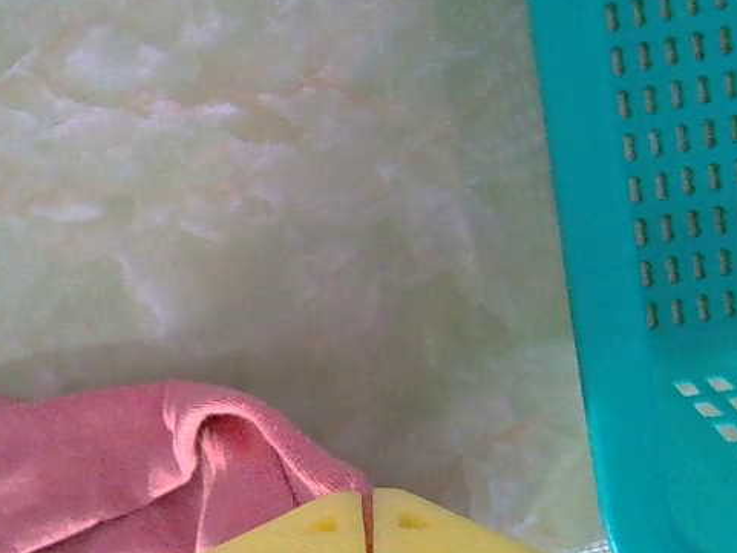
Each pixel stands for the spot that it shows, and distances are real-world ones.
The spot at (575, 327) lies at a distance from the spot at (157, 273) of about 6.7 in.
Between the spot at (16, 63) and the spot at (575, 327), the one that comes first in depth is the spot at (575, 327).
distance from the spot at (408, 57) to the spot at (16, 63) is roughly 6.1 in
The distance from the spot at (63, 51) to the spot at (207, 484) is 6.9 in.
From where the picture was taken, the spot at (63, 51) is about 9.1 in away.
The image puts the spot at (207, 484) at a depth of 8.4 in.
